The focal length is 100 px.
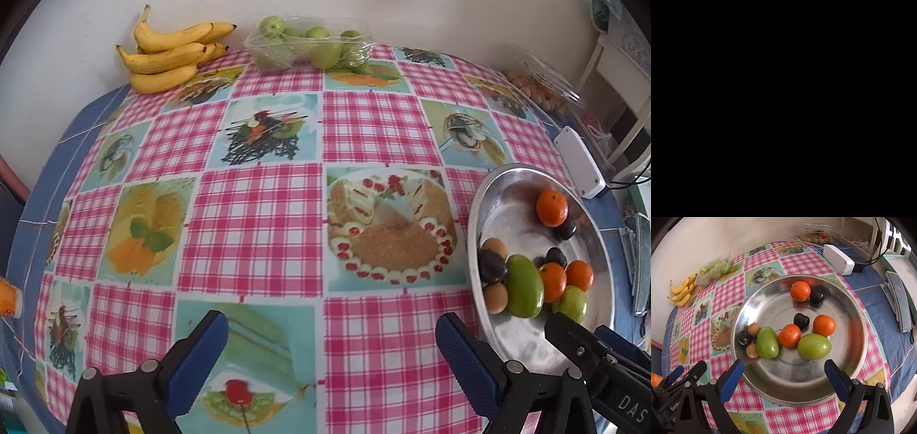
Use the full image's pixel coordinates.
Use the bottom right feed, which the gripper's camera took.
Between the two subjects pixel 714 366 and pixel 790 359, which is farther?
pixel 714 366

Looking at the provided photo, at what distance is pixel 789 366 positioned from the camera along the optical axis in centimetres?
16.4

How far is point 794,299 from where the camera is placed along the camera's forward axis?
18.8 cm

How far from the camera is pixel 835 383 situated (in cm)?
7.7

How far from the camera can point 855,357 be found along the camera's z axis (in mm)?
124

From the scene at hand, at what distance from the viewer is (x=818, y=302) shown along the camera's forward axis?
177 millimetres

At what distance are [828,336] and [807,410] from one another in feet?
0.43

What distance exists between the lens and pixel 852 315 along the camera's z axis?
149 millimetres

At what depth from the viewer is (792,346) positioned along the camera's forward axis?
0.497 feet

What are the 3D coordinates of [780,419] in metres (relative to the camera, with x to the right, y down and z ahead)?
(-0.005, 0.152, 0.128)

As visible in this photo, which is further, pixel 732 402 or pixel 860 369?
pixel 732 402

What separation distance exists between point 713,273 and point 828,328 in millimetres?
415

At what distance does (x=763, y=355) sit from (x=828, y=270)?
0.26 meters

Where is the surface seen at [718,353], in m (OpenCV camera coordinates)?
(-0.150, 0.051, 0.198)

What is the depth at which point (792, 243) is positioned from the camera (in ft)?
0.99

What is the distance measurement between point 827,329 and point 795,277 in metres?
0.12

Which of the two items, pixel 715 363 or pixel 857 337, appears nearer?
pixel 857 337
